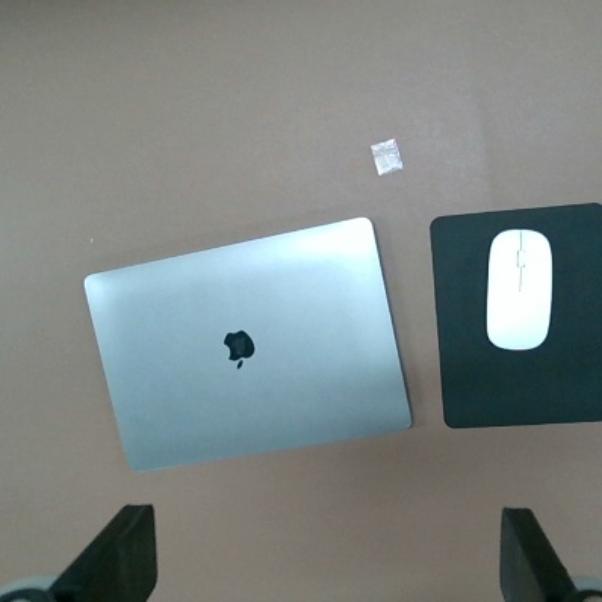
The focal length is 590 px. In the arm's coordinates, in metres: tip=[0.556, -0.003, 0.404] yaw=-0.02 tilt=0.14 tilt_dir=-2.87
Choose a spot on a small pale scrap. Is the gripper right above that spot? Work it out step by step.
Small pale scrap: pixel (386, 153)
Going straight down, the gripper lands at: (411, 309)
Gap right in the image ≈ -0.023 m
Gap up in the image ≈ 0.150 m
Image right, in the arm's axes = (cos(yaw), sin(yaw)) = (cos(-0.02), sin(-0.02)) = (1.000, -0.020)
Image up, in the arm's axes = (-sin(yaw), cos(yaw)) = (0.020, 1.000)
Move = gap right · image right + gap up · image up = -0.023 · (1.000, -0.020) + 0.150 · (0.020, 1.000) = (-0.020, 0.150) m
New position = tip + move = (0.556, -0.003) + (-0.020, 0.150) = (0.536, 0.147) m
Length of the move = √((-0.020)² + 0.150²) = 0.151 m
Lined up (within 0.02 m)? 0.151 ≥ 0.02, so no
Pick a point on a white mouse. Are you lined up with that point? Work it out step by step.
White mouse: pixel (521, 259)
Going straight down, the gripper lands at: (411, 309)
Gap right in the image ≈ 0.103 m
Gap up in the image ≈ 0.048 m
Image right, in the arm's axes = (cos(yaw), sin(yaw)) = (cos(-0.02), sin(-0.02)) = (1.000, -0.020)
Image up, in the arm's axes = (-sin(yaw), cos(yaw)) = (0.020, 1.000)
Move = gap right · image right + gap up · image up = 0.103 · (1.000, -0.020) + 0.048 · (0.020, 1.000) = (0.104, 0.046) m
New position = tip + move = (0.556, -0.003) + (0.104, 0.046) = (0.660, 0.043) m
Length of the move = √(0.104² + 0.046²) = 0.114 m
Lined up (within 0.02 m)? 0.114 ≥ 0.02, so no
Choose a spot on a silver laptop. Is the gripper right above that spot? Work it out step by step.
Silver laptop: pixel (248, 347)
Going straight down, the gripper lands at: (411, 309)
Gap right in the image ≈ -0.159 m
Gap up in the image ≈ -0.035 m
Image right, in the arm's axes = (cos(yaw), sin(yaw)) = (cos(-0.02), sin(-0.02)) = (1.000, -0.020)
Image up, in the arm's axes = (-sin(yaw), cos(yaw)) = (0.020, 1.000)
Move = gap right · image right + gap up · image up = -0.159 · (1.000, -0.020) + (-0.035) · (0.020, 1.000) = (-0.160, -0.032) m
New position = tip + move = (0.556, -0.003) + (-0.160, -0.032) = (0.396, -0.035) m
Length of the move = √((-0.160)² + (-0.032)²) = 0.163 m
Lined up (within 0.02 m)? 0.163 ≥ 0.02, so no
